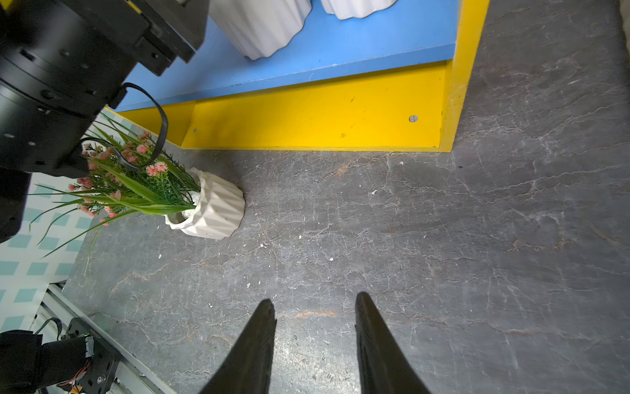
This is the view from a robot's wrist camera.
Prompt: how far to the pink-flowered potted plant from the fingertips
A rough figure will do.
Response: 10 inches

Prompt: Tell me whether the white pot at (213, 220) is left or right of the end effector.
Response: left

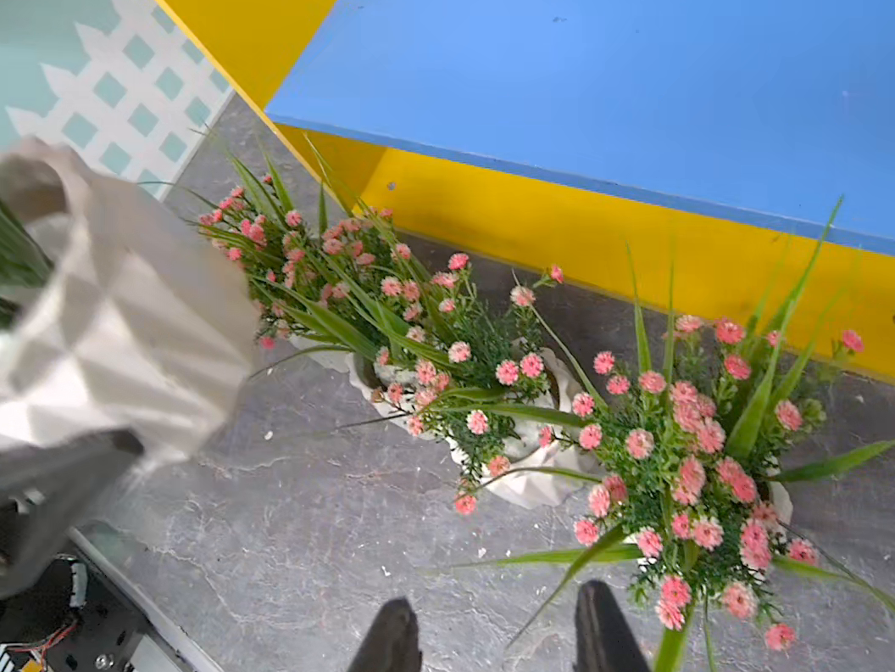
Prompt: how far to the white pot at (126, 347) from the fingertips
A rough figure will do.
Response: 5 inches

